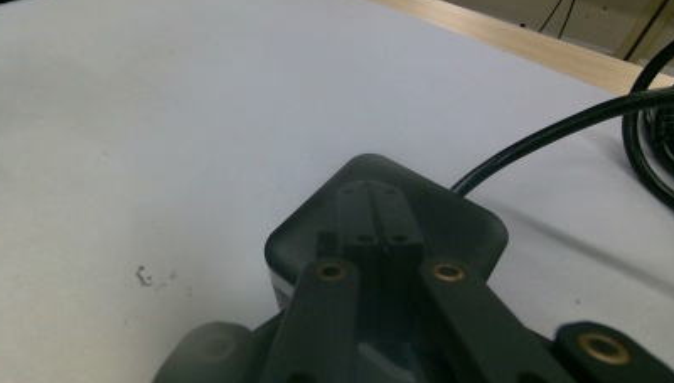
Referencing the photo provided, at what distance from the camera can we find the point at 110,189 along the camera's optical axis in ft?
0.647

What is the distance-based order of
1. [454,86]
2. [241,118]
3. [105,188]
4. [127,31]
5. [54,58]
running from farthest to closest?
[127,31] → [54,58] → [454,86] → [241,118] → [105,188]

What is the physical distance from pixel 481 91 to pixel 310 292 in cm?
23.6

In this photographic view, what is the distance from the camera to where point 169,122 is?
0.235 meters

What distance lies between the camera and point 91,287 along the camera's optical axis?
161 mm

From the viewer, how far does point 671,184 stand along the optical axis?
0.668 ft

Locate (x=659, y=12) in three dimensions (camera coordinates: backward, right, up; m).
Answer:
(-1.024, 0.893, 0.495)

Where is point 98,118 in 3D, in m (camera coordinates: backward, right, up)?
(-0.237, -0.156, 0.047)

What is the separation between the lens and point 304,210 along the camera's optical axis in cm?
11.6

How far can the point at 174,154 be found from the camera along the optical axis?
0.708 ft

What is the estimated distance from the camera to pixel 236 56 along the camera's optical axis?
288mm

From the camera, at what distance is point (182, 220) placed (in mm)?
185

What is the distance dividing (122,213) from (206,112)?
0.287ft

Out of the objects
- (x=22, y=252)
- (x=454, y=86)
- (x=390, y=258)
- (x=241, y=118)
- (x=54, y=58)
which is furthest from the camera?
(x=54, y=58)

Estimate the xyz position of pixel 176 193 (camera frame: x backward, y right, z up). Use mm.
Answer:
(-197, -87, -1)

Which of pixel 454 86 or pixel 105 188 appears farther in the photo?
pixel 454 86

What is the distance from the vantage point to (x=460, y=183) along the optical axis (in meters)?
0.167

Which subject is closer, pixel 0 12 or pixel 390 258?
pixel 390 258

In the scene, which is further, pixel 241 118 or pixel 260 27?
pixel 260 27

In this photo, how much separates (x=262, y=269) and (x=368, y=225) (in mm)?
97

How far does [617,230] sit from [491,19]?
268 millimetres

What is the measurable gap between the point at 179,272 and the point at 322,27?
0.242m

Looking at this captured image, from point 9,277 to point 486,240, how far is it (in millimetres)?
202
